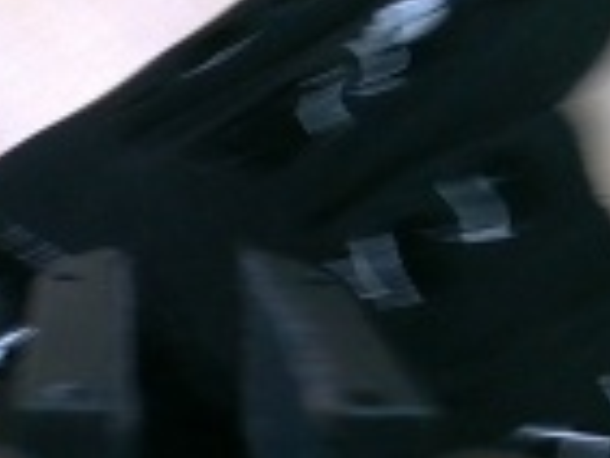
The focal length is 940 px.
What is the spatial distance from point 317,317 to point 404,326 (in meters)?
0.022

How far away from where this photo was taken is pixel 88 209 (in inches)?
4.37

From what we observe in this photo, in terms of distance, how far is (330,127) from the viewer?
4.74 inches

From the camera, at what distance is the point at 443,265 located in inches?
4.44

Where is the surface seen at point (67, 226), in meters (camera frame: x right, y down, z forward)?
(-0.028, 0.000, 0.109)

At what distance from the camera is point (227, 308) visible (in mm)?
104

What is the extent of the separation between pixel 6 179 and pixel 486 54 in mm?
63

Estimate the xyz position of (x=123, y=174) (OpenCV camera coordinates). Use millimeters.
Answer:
(-22, -7, 115)

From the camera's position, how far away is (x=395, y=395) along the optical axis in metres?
0.076

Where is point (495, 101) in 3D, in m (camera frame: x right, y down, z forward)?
(0.023, -0.016, 0.127)

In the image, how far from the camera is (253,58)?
5.07 inches

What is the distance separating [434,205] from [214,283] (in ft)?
0.093

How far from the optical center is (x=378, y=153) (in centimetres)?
11.8

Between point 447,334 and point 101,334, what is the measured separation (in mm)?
42

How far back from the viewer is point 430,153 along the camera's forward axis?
120 mm

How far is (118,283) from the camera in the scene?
9.3 cm

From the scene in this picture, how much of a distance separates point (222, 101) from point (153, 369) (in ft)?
0.130
